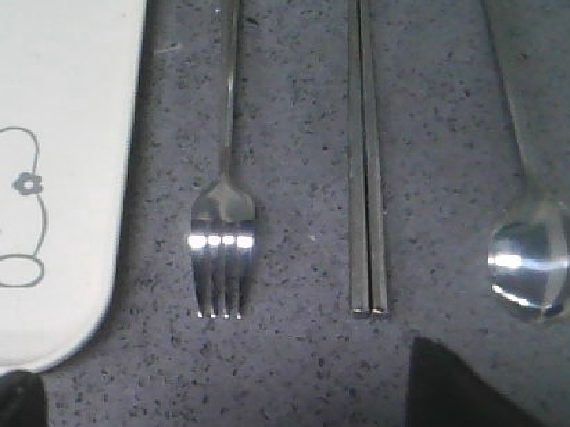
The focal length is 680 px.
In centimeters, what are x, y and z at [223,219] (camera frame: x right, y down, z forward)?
(-2.4, 0.2, 26.6)

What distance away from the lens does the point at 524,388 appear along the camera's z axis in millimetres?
247

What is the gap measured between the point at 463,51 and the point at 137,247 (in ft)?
0.550

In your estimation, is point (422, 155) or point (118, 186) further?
point (422, 155)

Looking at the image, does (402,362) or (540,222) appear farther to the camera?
(540,222)

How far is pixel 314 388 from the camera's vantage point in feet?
0.794

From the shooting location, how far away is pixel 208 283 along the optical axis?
256mm

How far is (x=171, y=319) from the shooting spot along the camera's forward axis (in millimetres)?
249

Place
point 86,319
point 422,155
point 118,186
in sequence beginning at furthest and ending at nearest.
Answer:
point 422,155 > point 118,186 > point 86,319

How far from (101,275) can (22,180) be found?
5.6 cm

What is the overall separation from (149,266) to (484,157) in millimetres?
143

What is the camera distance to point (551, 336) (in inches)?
10.11

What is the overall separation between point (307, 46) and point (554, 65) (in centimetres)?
10.6

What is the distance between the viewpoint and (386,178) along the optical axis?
282 mm

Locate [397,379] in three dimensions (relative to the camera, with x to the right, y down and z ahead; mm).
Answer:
(39, 59, 246)

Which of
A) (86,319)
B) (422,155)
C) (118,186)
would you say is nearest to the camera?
(86,319)

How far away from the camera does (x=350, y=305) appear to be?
25.7cm

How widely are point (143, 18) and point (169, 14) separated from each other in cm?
1.6

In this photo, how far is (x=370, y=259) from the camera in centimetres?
26.4

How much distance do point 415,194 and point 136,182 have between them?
0.112 metres

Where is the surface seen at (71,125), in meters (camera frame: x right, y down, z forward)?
(-0.090, -0.037, 0.282)

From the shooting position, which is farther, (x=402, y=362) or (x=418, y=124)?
(x=418, y=124)

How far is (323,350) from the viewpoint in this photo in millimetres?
249
